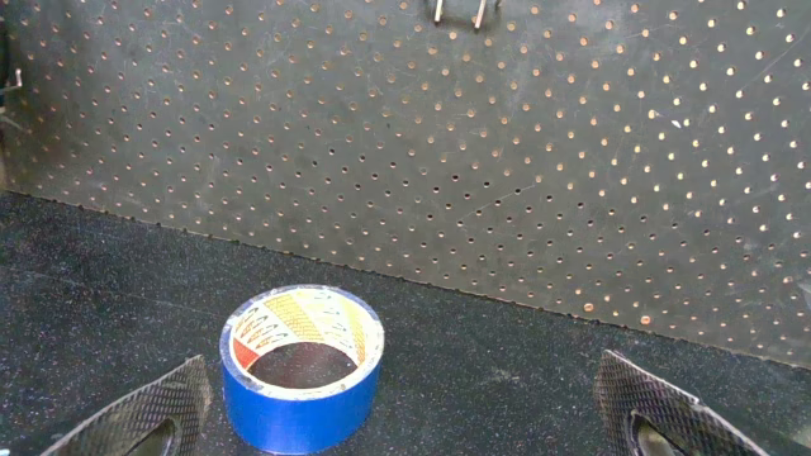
1. Give the two-axis move, ignoring depth, that centers the gripper on the tape roll located at (302, 367). (in centimeters) Roughly is fine. Reply in plain English.
Approximately 7 cm left and 14 cm down.
2. What is the depth gap between the gripper fingertips and the tape roll located at (302, 367), along the approach direction only? (in centimeters) Roughly is fine. Reply in plain English.
13 cm.
